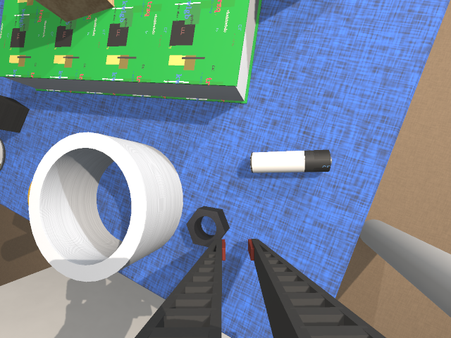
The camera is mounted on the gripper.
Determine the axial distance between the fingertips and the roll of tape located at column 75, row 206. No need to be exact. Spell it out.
Three centimetres.
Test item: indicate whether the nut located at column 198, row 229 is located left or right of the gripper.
Left.
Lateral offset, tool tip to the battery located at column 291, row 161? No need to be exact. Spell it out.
Three centimetres to the right.
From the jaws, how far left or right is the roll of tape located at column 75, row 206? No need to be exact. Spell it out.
Thirteen centimetres to the left.
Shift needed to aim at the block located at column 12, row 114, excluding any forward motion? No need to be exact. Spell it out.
Twenty-one centimetres to the left; ten centimetres up.
